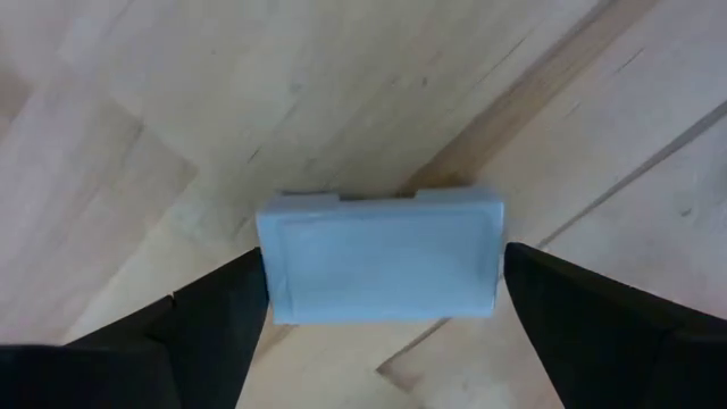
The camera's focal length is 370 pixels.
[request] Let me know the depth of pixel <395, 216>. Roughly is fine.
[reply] Approximately 9 centimetres.
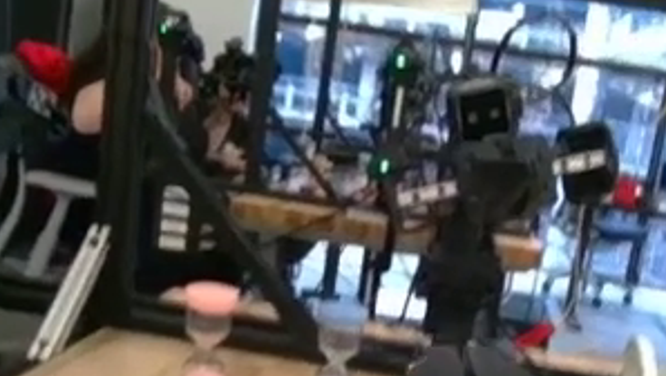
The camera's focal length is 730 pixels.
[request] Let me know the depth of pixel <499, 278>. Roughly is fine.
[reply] Approximately 71 centimetres.
